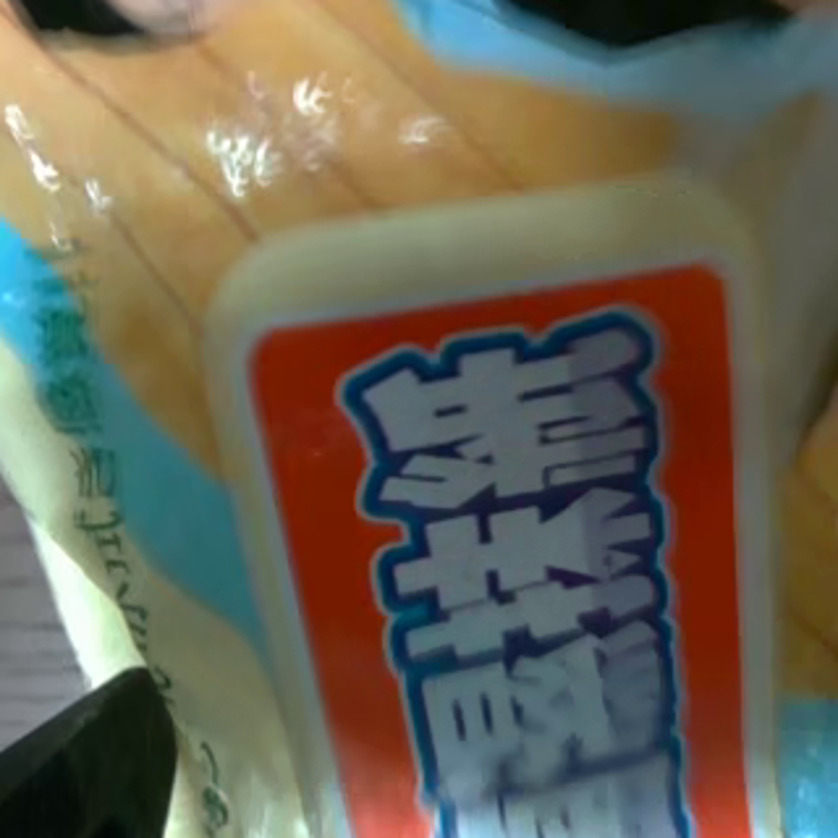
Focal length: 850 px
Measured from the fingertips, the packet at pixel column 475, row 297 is 5.1 centimeters away.
